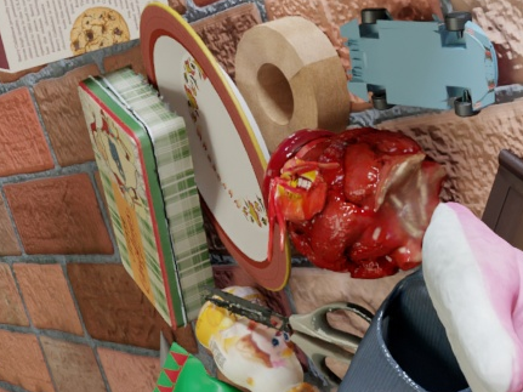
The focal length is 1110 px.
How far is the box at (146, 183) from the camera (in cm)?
92.0
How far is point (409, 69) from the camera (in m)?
0.620
